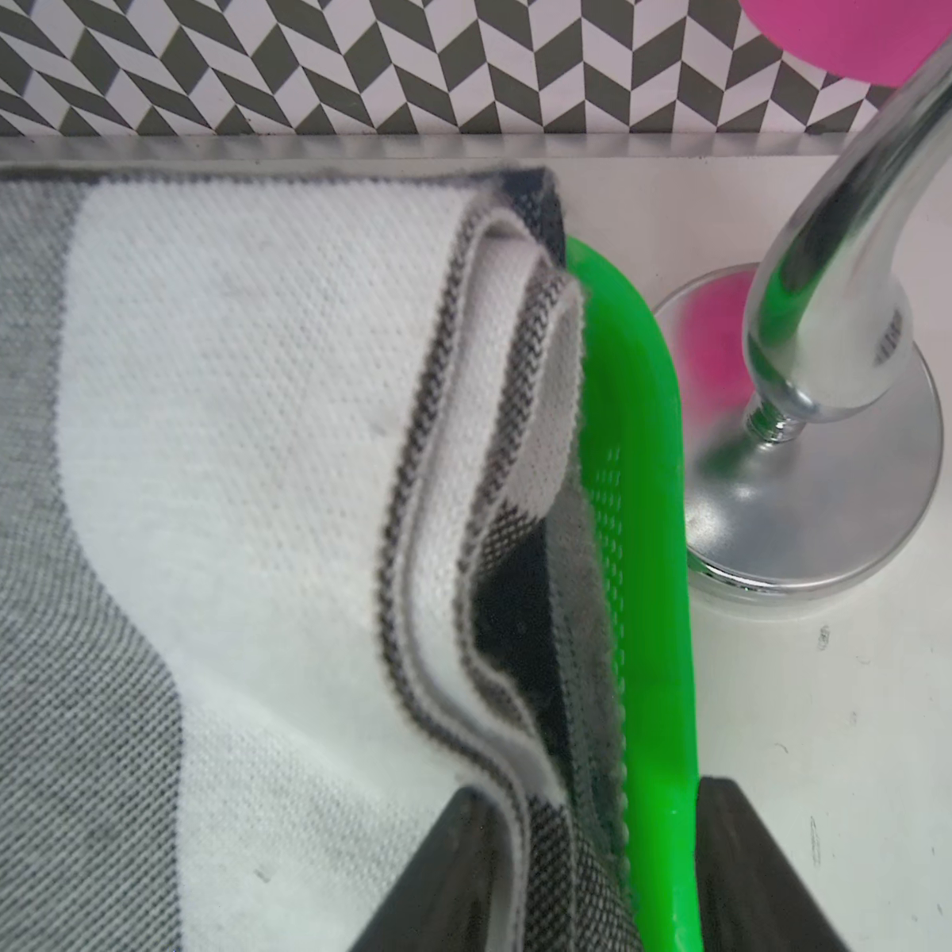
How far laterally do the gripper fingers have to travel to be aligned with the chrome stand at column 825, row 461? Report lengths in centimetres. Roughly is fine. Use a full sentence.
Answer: Laterally, the chrome stand at column 825, row 461 lies away from the gripper tips by 12cm right.
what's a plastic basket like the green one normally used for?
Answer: It's normally used for holding or carrying small items.
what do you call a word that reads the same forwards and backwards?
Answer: It's called a palindrome.
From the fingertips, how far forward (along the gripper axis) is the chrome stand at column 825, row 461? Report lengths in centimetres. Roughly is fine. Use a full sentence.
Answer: Looking down the gripper's axis, the fingertips are behind the chrome stand at column 825, row 461 by 16cm.
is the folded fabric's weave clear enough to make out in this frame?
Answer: Yes, the weave is visible across much of the fabric.
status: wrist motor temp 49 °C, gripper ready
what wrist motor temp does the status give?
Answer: The wrist motor temp is 49 °C.
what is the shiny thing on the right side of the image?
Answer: a chrome metal stand with a round base
